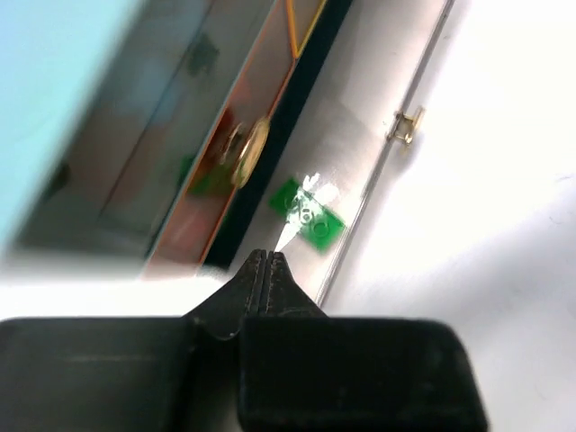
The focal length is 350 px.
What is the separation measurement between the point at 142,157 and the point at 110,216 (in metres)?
0.023

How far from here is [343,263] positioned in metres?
0.305

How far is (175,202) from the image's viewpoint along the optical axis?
0.164 meters

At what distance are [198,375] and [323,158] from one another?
0.952ft

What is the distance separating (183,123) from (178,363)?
12.3 centimetres

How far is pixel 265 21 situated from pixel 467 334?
0.272 m

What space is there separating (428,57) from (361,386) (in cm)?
35.7

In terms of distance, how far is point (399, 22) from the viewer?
1.079 ft

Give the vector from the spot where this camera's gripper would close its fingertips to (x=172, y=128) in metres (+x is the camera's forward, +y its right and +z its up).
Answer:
(-0.013, -0.037, 0.052)

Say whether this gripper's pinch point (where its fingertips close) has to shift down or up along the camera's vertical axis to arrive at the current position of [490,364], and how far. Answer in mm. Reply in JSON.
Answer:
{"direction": "down", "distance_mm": 99}

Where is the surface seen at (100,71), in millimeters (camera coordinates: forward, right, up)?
(92, -47, 39)

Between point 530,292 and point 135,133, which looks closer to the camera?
point 135,133

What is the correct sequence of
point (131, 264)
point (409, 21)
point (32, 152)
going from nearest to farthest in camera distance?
1. point (32, 152)
2. point (131, 264)
3. point (409, 21)

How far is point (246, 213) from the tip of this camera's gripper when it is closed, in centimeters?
17.1

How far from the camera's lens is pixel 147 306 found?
321mm

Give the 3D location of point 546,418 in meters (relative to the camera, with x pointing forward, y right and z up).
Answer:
(0.268, 0.203, -0.152)

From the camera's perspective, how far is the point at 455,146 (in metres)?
0.307

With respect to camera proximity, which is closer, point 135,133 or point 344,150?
point 135,133

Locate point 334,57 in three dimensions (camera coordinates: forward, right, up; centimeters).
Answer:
(33.2, 5.0, 15.3)

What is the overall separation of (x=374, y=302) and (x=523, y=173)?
0.167 m

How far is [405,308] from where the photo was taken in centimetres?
29.3

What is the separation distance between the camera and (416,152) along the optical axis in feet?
1.018

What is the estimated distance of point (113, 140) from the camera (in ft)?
0.355

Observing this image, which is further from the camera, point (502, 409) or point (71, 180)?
point (502, 409)

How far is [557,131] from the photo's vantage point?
11.71 inches

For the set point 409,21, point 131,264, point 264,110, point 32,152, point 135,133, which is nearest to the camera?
point 32,152

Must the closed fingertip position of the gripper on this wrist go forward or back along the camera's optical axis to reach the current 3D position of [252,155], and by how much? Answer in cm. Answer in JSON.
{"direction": "forward", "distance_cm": 5.6}
